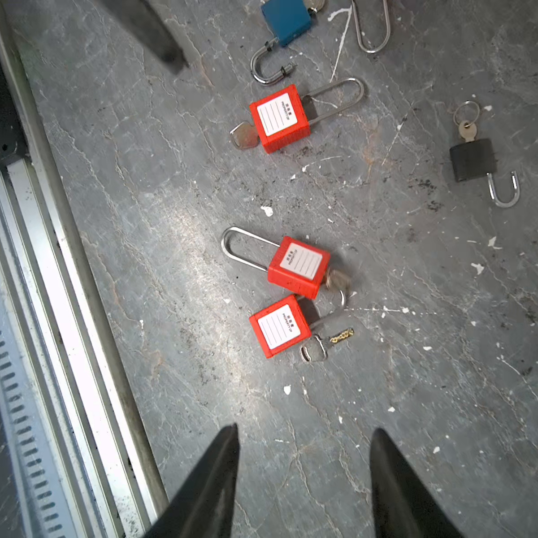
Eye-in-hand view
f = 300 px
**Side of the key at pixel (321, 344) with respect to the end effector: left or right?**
Right.

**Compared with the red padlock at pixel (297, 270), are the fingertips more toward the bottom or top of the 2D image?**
Bottom.

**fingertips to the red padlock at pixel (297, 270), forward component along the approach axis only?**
0.166 metres.

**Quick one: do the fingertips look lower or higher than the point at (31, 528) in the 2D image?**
Higher.

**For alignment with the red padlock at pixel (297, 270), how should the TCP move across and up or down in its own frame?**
0.003 metres to the left and 0.028 metres down.

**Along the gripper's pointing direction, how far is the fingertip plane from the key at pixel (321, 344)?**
0.161 metres.

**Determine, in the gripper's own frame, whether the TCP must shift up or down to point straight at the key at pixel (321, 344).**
Down.

